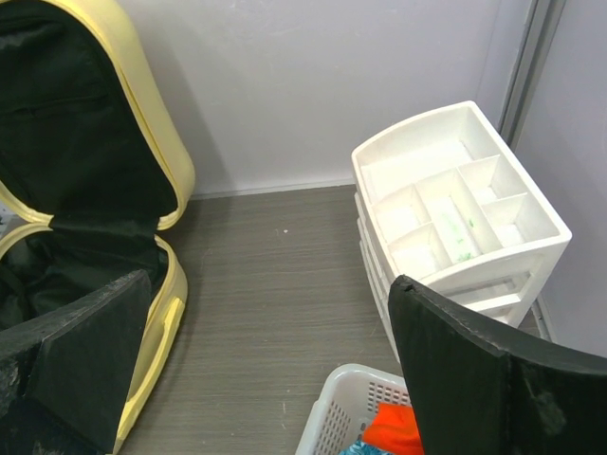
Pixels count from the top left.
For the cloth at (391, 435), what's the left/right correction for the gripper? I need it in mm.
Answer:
Right: 135 mm
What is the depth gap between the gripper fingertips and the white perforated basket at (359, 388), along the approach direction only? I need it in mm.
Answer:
102 mm
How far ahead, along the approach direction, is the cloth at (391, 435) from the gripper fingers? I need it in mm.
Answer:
39 mm
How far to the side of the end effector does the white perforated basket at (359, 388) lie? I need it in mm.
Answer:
Right: 111 mm
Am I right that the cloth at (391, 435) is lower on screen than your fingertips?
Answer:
Yes
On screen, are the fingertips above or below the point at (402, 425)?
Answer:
Above
